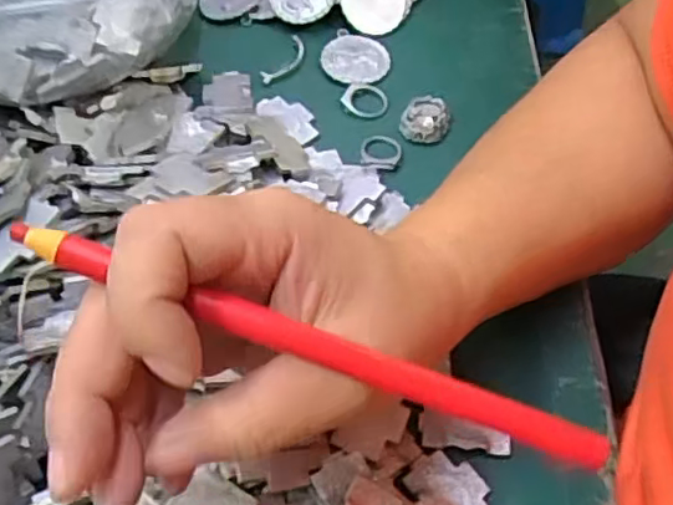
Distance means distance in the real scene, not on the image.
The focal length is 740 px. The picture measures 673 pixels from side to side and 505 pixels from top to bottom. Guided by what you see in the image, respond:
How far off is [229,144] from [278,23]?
103 mm

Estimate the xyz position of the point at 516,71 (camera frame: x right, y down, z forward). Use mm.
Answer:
(100, -100, 399)

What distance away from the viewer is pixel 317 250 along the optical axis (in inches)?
7.91

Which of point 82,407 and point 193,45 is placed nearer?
point 82,407

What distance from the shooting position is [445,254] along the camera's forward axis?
24.4 cm

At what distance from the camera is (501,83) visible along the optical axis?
398mm

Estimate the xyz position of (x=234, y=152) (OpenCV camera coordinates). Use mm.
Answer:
(-47, -47, 350)

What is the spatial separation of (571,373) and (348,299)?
14.8 centimetres

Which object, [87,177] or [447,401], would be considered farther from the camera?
[87,177]

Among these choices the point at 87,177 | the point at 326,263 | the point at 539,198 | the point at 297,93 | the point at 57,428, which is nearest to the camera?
the point at 57,428

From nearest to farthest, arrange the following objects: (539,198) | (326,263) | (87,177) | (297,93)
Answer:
(326,263) → (539,198) → (87,177) → (297,93)

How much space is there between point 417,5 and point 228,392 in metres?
0.299

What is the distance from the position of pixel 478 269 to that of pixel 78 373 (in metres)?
0.130

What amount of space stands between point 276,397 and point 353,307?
32mm

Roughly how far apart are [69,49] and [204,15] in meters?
0.104

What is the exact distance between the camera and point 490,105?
0.387m

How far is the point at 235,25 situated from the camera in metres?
0.427

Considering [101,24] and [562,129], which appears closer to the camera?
[562,129]

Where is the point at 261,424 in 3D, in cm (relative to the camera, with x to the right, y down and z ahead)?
(-1.9, 4.4, 19.3)

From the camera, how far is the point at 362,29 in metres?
0.414

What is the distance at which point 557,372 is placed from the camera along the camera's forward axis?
0.310 m

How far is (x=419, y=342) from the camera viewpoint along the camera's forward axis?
216 mm

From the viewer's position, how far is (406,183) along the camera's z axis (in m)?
0.362
